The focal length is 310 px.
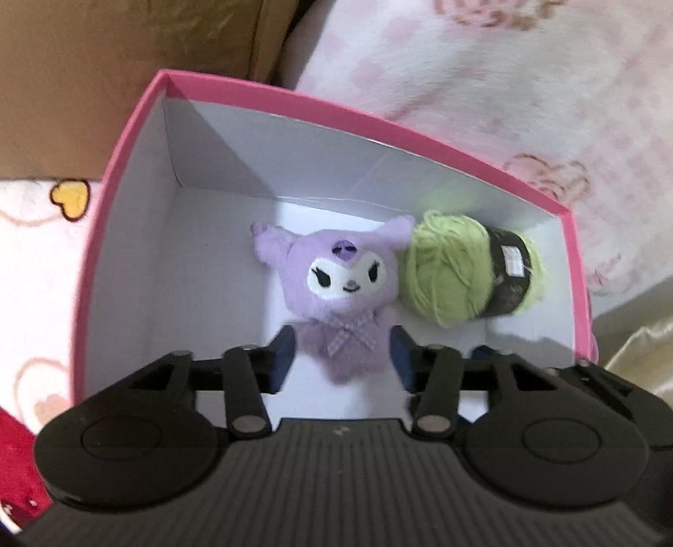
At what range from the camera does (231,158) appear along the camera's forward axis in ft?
0.509

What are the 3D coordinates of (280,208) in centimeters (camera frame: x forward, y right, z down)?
(20.4, -3.9, -3.5)

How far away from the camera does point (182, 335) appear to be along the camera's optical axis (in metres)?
0.161

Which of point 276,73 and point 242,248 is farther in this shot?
point 242,248

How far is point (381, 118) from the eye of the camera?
0.128 meters

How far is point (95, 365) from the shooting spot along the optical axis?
8.7cm

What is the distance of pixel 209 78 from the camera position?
0.101 meters

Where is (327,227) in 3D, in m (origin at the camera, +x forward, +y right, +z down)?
(0.211, -0.008, -0.023)

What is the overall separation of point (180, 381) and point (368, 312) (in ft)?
0.381

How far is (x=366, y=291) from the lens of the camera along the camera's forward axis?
0.561ft

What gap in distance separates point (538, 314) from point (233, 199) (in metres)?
0.241

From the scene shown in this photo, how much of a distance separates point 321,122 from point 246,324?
118 millimetres

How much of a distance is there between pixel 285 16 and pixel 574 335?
0.877 feet

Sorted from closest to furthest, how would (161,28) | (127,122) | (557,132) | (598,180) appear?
(161,28), (127,122), (557,132), (598,180)

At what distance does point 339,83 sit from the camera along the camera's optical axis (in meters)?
0.139

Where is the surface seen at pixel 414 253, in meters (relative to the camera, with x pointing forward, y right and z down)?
(0.189, 0.046, -0.004)

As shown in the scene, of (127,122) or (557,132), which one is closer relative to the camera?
(127,122)

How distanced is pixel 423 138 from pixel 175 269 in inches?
6.19

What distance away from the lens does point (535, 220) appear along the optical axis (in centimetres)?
19.8

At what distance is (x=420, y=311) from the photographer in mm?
194

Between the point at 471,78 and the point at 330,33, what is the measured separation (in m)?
0.072

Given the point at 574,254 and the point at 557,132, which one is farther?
the point at 574,254

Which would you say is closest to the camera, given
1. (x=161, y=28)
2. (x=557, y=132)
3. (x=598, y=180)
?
(x=161, y=28)
